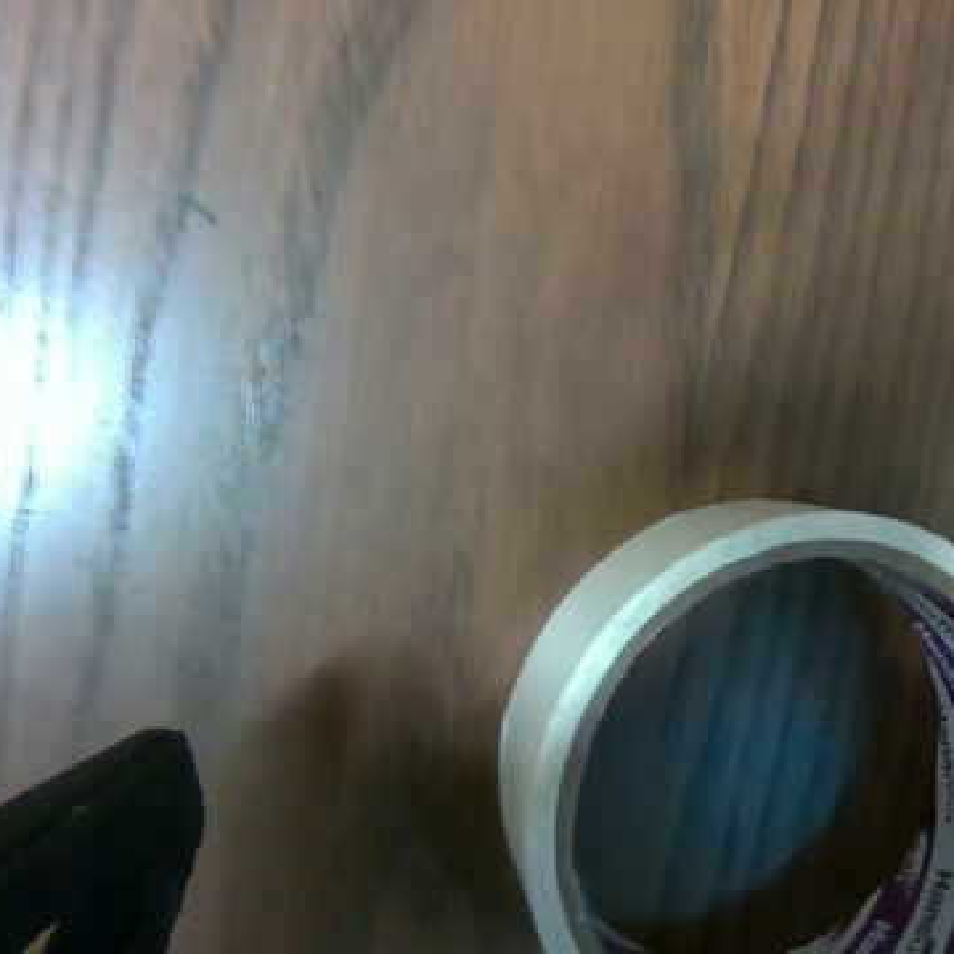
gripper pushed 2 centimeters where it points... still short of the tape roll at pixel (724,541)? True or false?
True.
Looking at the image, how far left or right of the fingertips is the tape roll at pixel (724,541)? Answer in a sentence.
The left-right offset of the tape roll at pixel (724,541) with respect to the end effector is 0.021 meters to the right.
